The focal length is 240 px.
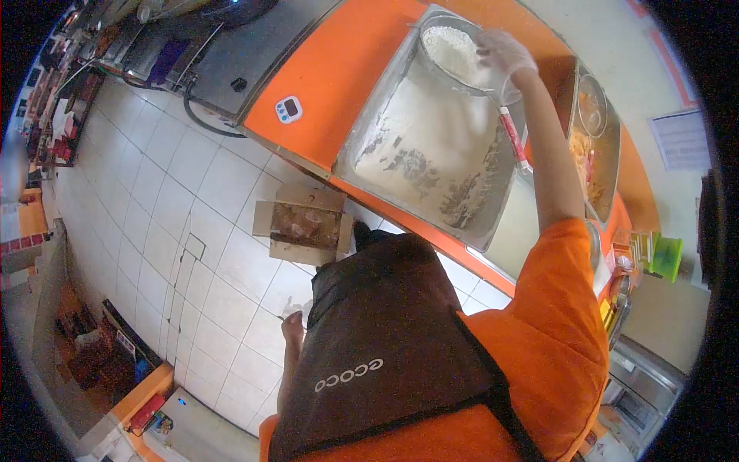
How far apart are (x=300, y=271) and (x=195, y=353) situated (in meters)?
1.296

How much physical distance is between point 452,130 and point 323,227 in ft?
2.713

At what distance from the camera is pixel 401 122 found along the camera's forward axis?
525mm

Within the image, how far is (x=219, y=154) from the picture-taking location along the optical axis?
1386mm

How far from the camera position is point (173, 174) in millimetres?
1399

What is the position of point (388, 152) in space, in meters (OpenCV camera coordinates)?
(0.076, -0.183, 0.533)

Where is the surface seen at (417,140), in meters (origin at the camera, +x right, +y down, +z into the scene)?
(0.150, -0.216, 0.532)

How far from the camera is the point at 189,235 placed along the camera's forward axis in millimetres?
1443

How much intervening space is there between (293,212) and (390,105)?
83.2 cm

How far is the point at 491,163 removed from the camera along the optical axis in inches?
19.44

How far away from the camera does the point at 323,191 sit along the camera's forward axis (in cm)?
123.3

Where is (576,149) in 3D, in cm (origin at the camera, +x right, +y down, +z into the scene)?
(82.7, -30.0, 55.2)

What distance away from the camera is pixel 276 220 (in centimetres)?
118.4

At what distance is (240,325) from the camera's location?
1.510 m

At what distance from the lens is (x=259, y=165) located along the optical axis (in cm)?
138.8

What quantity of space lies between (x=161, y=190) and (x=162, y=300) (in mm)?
953
